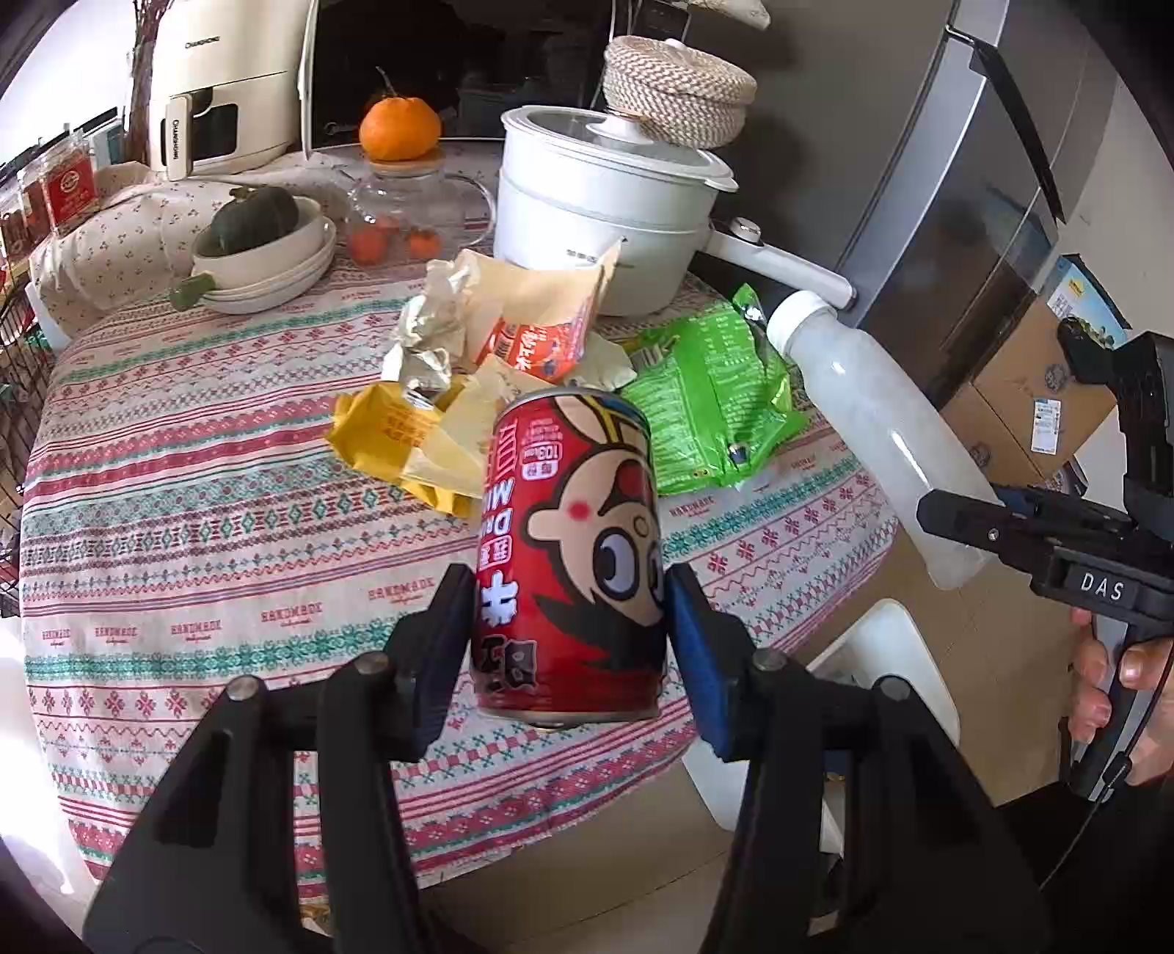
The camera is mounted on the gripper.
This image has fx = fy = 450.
Which lies at the greater depth: the red drink can or the patterned tablecloth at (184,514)?
=> The patterned tablecloth is more distant.
closer to camera: the bottle or the white pot?
=> The bottle.
In this picture, how far from the camera is the green snack bag?
=> About 313 mm.
What would you say the width of the red drink can is?
=> Something like 45 mm.
Compute the norm of the vector from the green snack bag at (704,410) to the white pot at (602,205).
=> Roughly 191 mm.
